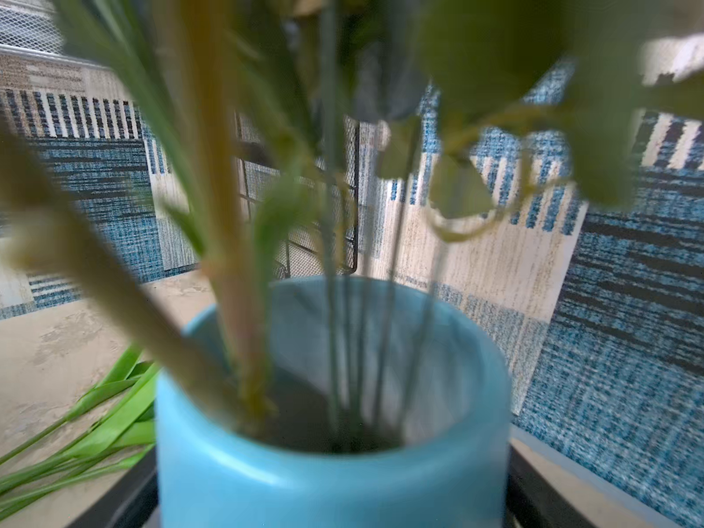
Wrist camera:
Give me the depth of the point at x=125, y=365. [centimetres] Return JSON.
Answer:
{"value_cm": 31.6}
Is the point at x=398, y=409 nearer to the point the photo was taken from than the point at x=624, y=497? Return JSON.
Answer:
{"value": true}
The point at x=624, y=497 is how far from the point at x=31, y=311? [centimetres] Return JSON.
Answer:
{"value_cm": 84.5}
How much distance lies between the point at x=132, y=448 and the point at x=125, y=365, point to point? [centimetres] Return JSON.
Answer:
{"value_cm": 10.3}
